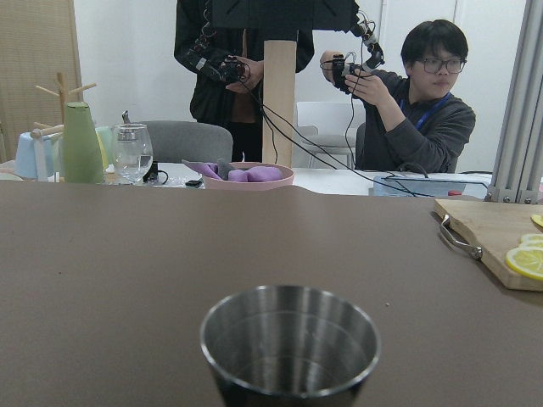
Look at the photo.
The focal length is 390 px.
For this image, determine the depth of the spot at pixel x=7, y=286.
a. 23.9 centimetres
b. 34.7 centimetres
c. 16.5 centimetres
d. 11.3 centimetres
b
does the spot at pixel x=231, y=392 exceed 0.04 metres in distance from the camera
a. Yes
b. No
a
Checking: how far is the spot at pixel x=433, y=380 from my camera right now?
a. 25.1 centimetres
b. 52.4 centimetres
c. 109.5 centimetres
a
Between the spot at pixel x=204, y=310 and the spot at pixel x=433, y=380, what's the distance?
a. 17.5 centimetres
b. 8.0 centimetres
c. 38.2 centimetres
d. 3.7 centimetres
a
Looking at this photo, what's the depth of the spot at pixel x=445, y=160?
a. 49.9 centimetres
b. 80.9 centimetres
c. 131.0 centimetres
c
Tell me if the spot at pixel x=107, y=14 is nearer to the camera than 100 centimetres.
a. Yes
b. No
b
